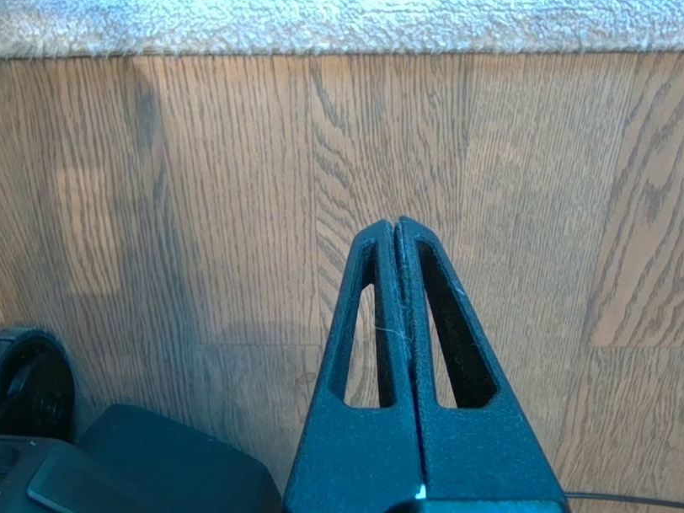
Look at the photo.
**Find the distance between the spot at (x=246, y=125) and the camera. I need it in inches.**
17.4 in

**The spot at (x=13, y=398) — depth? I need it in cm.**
45.2 cm

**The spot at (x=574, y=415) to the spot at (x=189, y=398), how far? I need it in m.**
0.395 m

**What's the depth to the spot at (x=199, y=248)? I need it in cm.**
49.1 cm

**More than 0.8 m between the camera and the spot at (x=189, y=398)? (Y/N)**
N

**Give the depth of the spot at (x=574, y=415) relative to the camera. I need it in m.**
0.544 m

